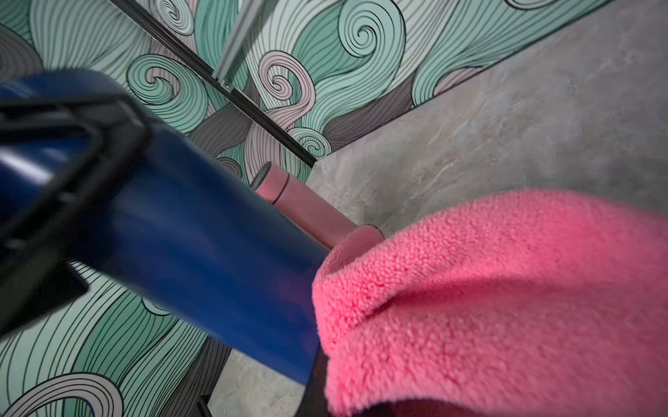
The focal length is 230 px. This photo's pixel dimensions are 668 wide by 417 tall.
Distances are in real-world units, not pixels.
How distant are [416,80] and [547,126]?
323mm

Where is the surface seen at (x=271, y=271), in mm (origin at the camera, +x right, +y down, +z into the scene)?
(-30, 27, 104)

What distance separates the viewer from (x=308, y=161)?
92.6 cm

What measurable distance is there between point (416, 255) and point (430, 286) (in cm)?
1.0

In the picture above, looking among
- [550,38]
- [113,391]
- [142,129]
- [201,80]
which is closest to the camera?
[142,129]

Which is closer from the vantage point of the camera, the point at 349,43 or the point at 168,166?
the point at 168,166

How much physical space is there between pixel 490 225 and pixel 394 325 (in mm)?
39

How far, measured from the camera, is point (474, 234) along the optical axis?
0.068m

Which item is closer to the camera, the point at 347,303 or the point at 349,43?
the point at 347,303

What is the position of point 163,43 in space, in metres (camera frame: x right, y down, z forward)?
(-0.488, -0.421, 0.646)

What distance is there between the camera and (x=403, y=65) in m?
0.545

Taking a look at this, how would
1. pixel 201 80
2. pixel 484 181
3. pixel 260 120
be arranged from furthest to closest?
1. pixel 260 120
2. pixel 201 80
3. pixel 484 181

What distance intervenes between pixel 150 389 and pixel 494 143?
857mm

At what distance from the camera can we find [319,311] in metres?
0.078

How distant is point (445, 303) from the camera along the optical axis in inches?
2.60

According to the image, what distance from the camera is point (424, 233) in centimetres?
7.0

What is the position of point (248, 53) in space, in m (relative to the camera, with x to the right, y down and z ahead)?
(-0.252, -0.394, 0.646)

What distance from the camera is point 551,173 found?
275 mm

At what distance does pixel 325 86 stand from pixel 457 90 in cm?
34.5

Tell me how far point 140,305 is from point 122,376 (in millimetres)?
137

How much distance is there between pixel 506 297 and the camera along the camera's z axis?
6.2 centimetres

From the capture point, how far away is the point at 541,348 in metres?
0.051

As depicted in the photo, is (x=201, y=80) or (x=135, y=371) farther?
(x=201, y=80)
